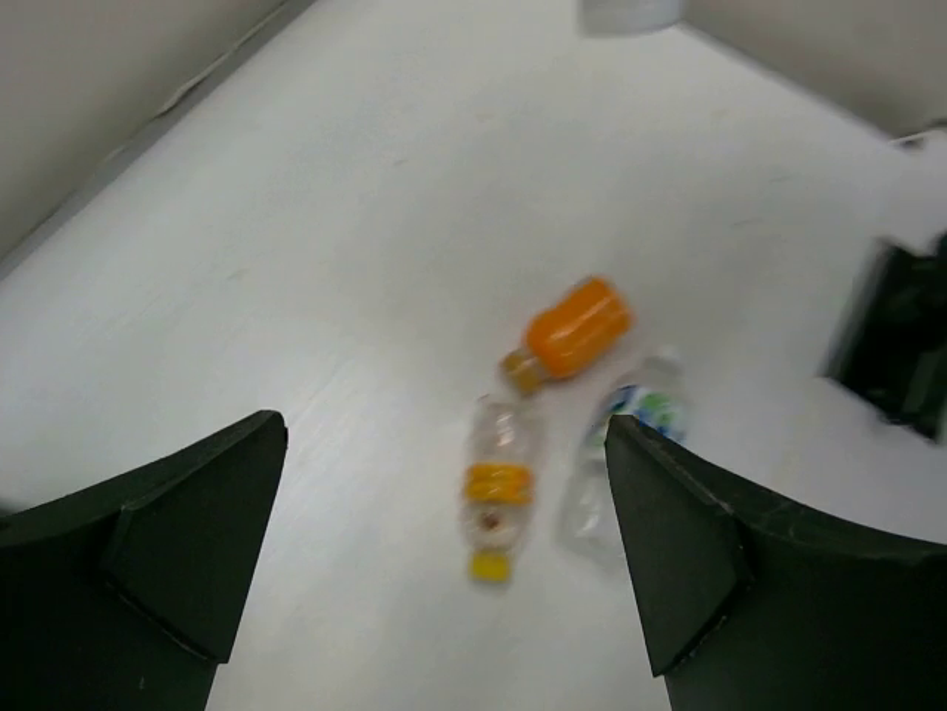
* **the orange-filled bottle width across:** 6.0 cm.
* **the orange-filled bottle distance from lens:** 50.4 cm.
* **the orange-filled bottle length:** 12.1 cm.
